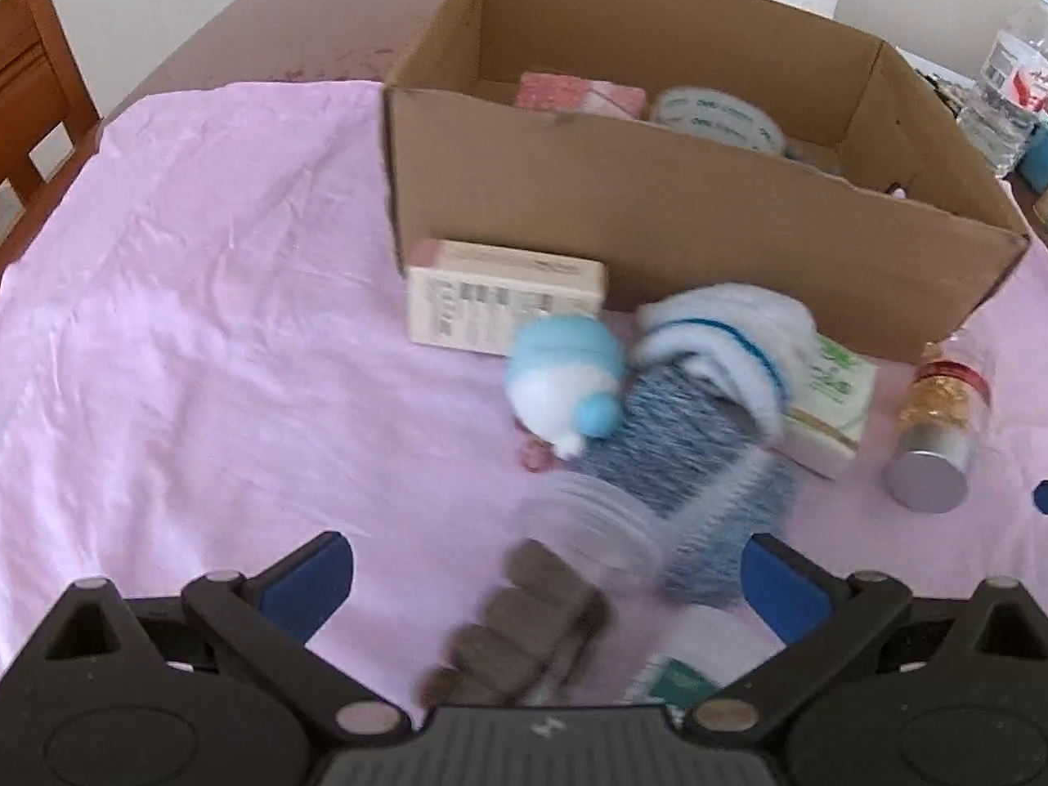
Along its longest axis, the cream carton measures 7.8 cm.
Of the open cardboard box and the brown block strip, the one nearer the lens is the brown block strip.
For the cream carton, the width is 4.6 cm.
The pink pack is at a depth of 34.1 cm.
Ranking the silver lid and the tape roll by depth, the farther comes out as the tape roll.
